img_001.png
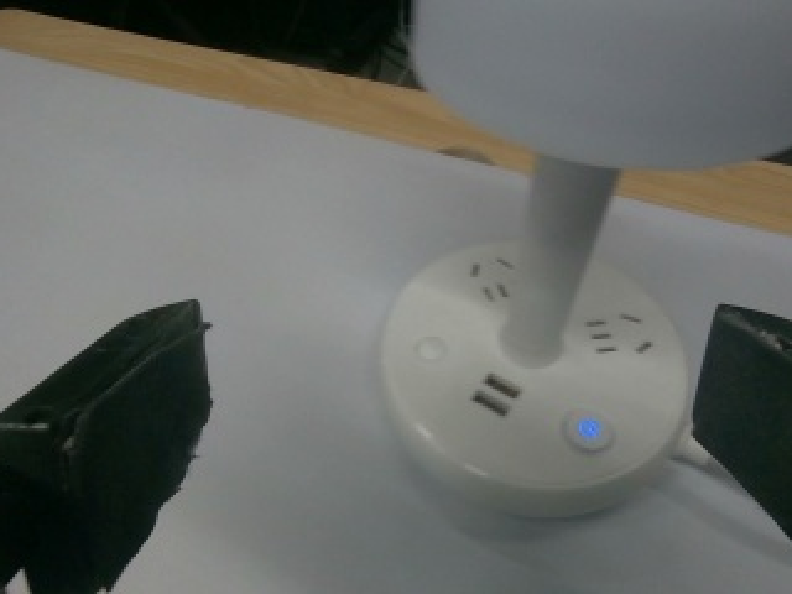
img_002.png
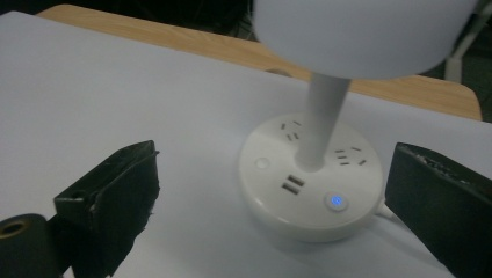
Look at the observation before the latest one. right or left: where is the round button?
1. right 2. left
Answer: 1
